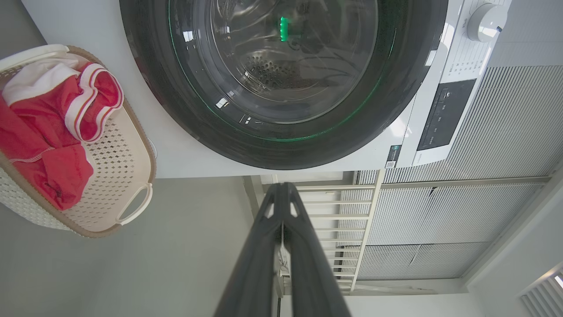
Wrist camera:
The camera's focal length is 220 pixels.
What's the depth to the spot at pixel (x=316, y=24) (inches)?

~15.0 in

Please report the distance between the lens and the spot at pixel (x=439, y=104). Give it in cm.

~41.4 cm

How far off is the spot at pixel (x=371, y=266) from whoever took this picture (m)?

~2.374 m

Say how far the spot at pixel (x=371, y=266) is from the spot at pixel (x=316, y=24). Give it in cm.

~267.0 cm

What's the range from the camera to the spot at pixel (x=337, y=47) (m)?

~0.385 m

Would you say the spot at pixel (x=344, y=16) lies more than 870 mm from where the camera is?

no

